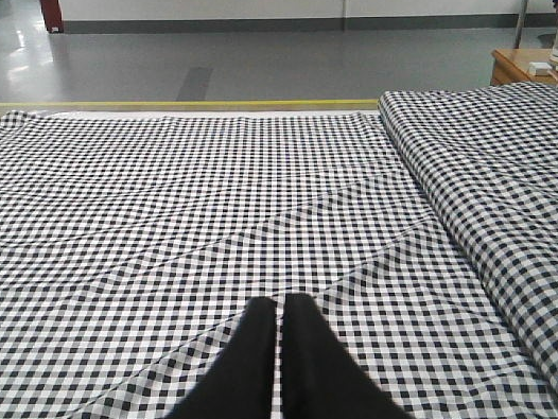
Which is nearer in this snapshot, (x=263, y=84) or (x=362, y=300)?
(x=362, y=300)

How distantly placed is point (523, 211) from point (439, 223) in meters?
0.146

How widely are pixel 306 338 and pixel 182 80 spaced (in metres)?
3.678

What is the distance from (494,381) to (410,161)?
56.5cm

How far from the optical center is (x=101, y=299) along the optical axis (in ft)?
2.611

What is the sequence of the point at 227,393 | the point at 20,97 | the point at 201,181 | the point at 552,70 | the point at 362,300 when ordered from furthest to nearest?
the point at 20,97 → the point at 552,70 → the point at 201,181 → the point at 362,300 → the point at 227,393

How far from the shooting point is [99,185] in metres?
1.127

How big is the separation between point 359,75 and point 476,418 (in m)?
3.243

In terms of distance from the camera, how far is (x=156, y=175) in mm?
1164

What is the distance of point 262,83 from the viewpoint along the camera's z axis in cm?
351.4

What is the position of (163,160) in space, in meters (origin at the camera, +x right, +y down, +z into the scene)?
(-0.270, -0.115, 1.232)

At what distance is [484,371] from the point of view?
665mm

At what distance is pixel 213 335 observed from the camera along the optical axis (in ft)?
2.352

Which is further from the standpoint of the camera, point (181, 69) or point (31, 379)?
point (181, 69)

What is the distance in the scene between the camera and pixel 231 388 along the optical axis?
79 millimetres

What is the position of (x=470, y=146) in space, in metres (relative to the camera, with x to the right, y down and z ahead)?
(0.398, -0.130, 1.092)

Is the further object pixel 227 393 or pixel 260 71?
pixel 260 71

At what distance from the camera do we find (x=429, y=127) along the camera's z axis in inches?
46.60

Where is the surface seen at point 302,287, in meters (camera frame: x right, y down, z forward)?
(0.037, 0.122, 0.814)

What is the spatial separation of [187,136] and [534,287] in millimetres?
923

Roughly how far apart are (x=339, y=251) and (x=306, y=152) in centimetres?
42.2

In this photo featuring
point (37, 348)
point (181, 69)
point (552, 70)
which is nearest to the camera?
point (37, 348)

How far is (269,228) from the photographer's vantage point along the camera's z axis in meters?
0.960
